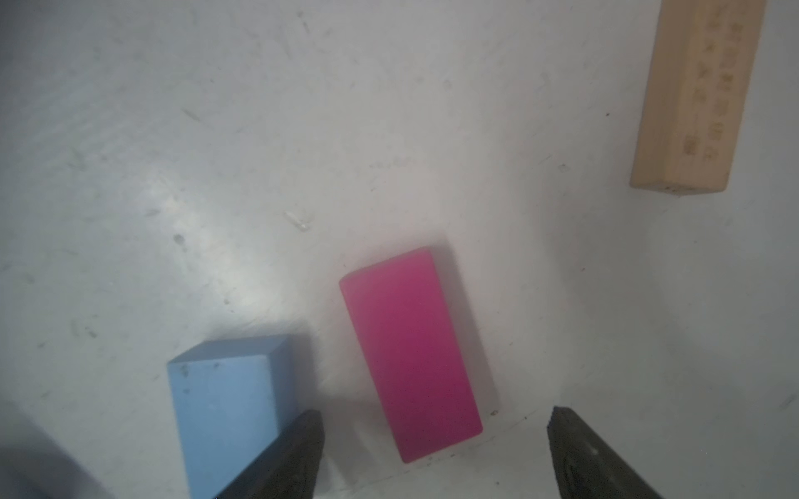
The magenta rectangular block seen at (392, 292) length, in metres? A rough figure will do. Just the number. 0.06
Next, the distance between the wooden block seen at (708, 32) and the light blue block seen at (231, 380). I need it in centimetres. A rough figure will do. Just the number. 17
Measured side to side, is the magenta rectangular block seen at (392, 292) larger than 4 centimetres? no
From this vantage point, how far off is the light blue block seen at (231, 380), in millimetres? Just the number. 78
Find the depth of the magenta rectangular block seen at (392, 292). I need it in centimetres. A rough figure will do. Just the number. 9
